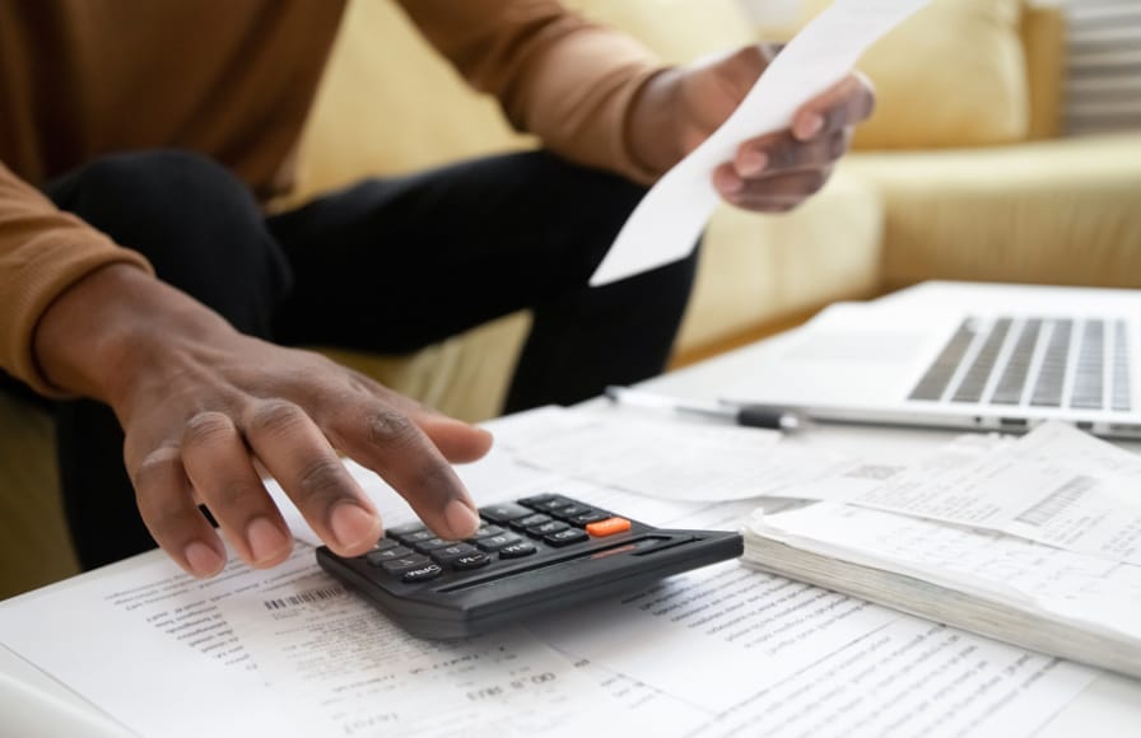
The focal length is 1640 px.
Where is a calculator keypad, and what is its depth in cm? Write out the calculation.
Position in the image: (492, 537)
Endpoints: (367, 563), (629, 522)
Size in the image = √((629 - 367)² + (563 - 522)²) = 265 px
Actual size ≈ 10.7 cm
Depth = focal length × actual size / size in the image = 1640 × 10.7 / 265 = 66.2 cm
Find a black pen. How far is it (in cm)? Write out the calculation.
Position in the image: (713, 409)
Endpoints: (606, 393), (805, 424)
Size in the image = √((805 - 606)² + (424 - 393)²) = 201 px
Actual size ≈ 11.2 cm
Depth = focal length × actual size / size in the image = 1640 × 11.2 / 201 = 91.4 cm
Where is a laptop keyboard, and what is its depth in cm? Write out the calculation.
Position in the image: (1033, 365)
Endpoints: (928, 368), (1127, 363)
Size in the image = √((1127 - 928)² + (368 - 363)²) = 199 px
Actual size ≈ 11.5 cm
Depth = focal length × actual size / size in the image = 1640 × 11.5 / 199 = 94.8 cm
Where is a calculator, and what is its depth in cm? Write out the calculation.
Position in the image: (520, 565)
Endpoints: (325, 569), (737, 538)
Size in the image = √((737 - 325)² + (569 - 538)²) = 413 px
Actual size ≈ 16.1 cm
Depth = focal length × actual size / size in the image = 1640 × 16.1 / 413 = 63.9 cm
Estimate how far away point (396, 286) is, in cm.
121.5
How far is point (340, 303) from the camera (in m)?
1.23
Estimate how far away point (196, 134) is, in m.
1.28
